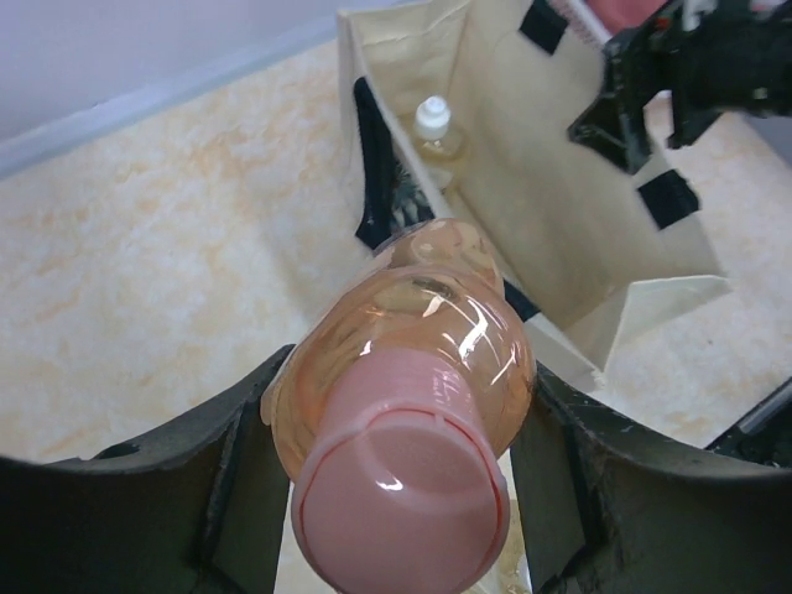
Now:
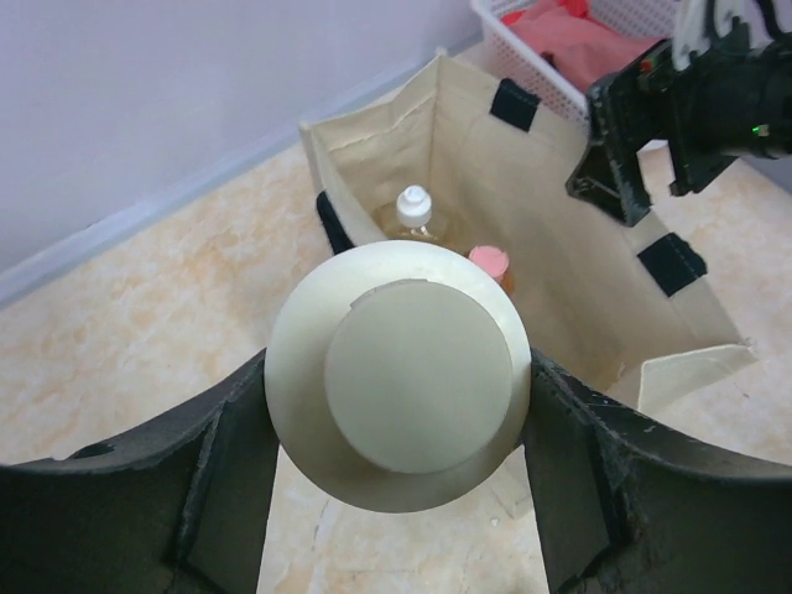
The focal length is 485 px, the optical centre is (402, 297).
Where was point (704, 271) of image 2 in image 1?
[697, 208]
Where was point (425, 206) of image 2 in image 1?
[443, 118]
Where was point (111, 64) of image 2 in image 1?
out of view
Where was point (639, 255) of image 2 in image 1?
[639, 189]
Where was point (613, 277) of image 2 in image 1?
[612, 209]
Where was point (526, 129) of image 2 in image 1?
[551, 52]
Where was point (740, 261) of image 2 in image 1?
[727, 221]
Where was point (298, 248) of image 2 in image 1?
[307, 154]
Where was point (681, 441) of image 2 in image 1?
on the gripper
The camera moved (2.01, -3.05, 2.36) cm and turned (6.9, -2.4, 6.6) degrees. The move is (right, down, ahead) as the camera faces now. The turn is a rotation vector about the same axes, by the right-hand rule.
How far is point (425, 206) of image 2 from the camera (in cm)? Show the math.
Same point in image 1: (443, 118)
Lens distortion: small
Without the rotation = (443, 118) rotated by (-6.9, 2.4, -6.6) degrees = (445, 177)
Parallax in y = 177 - 206 = -29 px
Pixels from centre = 177 - 297 = -120 px
Depth = (focal length * move down - pixels from centre * move ahead) / parallax = (485 * (-3.05) - (-120) * 2.36) / (-29) = (-1479.25 - (-283.2)) / (-29) = -1196.05 / (-29) = 41.2 cm
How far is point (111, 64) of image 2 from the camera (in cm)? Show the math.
Same point in image 1: out of view, so can't triangulate
Depth ≈ 49.7 cm
